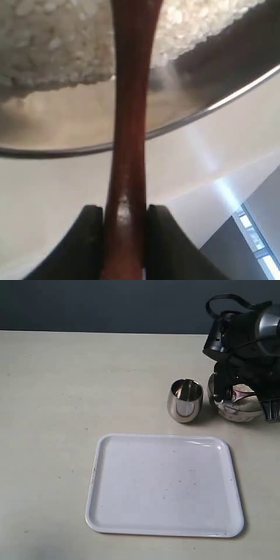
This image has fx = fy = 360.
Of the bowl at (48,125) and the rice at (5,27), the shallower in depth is the rice.
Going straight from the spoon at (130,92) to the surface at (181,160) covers 12 inches.
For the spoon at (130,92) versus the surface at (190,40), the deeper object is the surface at (190,40).
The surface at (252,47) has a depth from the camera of 5 inches.
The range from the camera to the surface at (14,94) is 4 inches.
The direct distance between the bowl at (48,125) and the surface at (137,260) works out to 2 inches.
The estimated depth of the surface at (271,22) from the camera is 5 inches.
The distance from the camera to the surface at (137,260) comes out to 4 inches.
